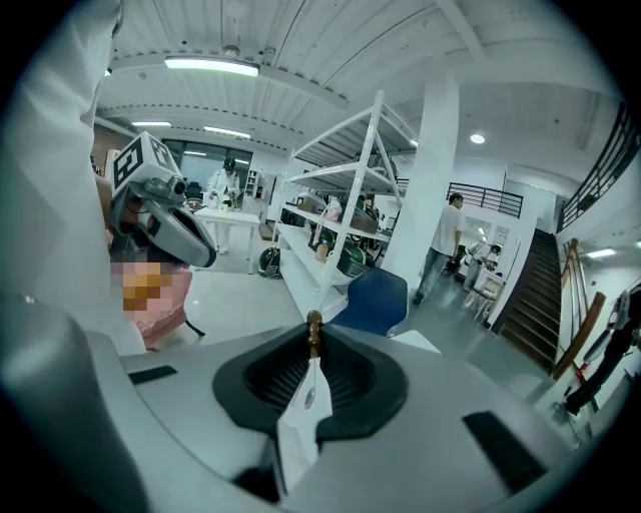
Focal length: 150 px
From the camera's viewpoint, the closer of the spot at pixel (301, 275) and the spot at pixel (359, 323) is the spot at pixel (359, 323).
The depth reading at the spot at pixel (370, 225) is 1.1m.
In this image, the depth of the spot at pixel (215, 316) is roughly 1.2m.
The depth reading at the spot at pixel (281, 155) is 4.5m.
